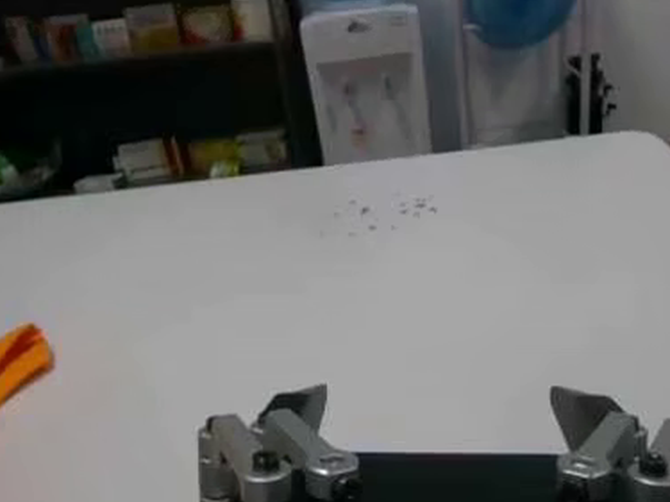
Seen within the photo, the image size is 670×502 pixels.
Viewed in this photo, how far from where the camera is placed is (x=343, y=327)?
40.9cm

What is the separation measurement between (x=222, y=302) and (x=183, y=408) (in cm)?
12.0

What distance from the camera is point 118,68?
1906mm

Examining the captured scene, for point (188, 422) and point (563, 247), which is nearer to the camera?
point (188, 422)

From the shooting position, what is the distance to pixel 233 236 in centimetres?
58.5

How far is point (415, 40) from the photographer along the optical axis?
1.451 m

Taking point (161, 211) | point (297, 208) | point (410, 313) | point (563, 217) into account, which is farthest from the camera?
point (161, 211)

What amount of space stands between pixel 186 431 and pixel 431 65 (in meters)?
1.670

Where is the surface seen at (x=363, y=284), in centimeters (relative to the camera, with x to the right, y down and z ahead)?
(2.3, 2.6, 45.5)

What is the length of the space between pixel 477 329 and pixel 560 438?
0.347 feet

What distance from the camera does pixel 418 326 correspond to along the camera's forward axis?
394mm

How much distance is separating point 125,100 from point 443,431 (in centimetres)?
188.0

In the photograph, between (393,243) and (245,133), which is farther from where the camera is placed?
(245,133)

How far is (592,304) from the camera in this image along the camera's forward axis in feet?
1.236

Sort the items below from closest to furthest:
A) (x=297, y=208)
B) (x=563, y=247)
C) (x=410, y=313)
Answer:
(x=410, y=313), (x=563, y=247), (x=297, y=208)

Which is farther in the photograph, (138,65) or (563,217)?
(138,65)

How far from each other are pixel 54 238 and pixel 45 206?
0.404ft

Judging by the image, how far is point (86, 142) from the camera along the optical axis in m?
2.021

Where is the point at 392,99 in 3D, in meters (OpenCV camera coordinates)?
(0.153, -0.397, 1.532)

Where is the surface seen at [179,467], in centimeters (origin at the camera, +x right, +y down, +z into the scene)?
(-8.1, 11.5, 32.1)

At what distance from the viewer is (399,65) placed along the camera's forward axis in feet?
4.872

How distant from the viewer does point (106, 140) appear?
2015 millimetres

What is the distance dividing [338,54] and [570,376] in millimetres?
1287
